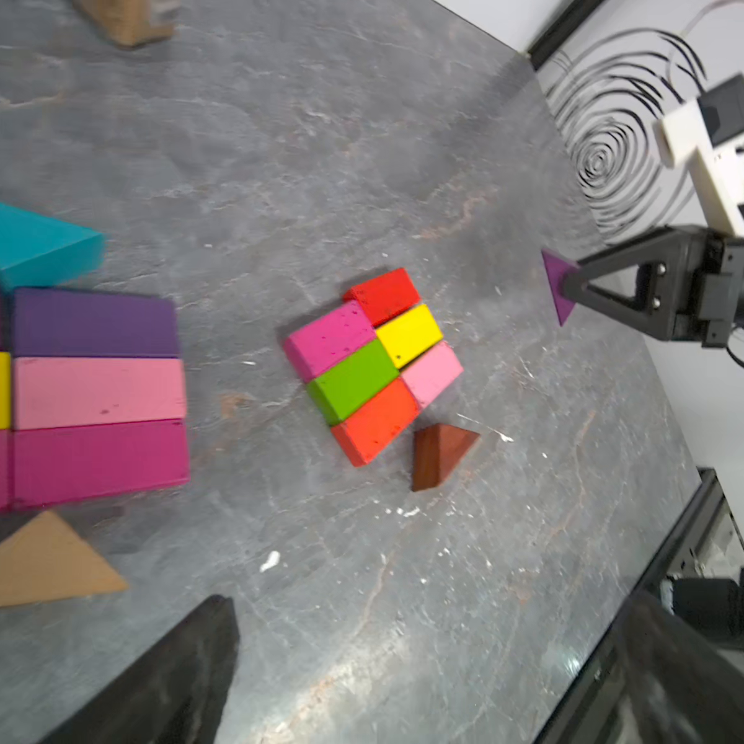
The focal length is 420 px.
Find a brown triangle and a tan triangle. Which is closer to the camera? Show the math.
Brown triangle: at (443, 442), depth ≈ 28.4 cm
Tan triangle: at (42, 566), depth ≈ 14.7 cm
Depths: 14.7 < 28.4
Closer to the camera: tan triangle
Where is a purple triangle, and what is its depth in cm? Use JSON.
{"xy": [559, 267], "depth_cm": 30.7}
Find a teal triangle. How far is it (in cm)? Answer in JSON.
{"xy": [22, 246], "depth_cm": 16.9}
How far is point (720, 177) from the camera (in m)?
0.259
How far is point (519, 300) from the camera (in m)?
0.457
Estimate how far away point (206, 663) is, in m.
0.082
